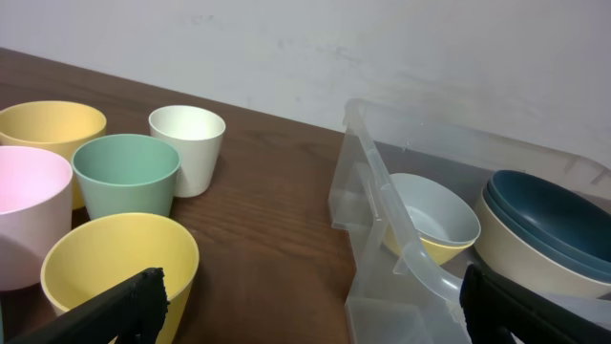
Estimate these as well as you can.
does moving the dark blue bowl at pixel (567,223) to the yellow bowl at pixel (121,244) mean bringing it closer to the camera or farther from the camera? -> closer
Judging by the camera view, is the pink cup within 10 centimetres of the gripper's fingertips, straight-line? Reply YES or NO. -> NO
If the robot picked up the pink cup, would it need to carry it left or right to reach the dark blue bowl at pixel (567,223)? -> right
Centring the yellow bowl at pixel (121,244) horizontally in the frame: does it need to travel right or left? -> right
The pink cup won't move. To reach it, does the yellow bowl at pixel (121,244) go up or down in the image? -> up
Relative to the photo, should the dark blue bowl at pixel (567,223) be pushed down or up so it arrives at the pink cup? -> up
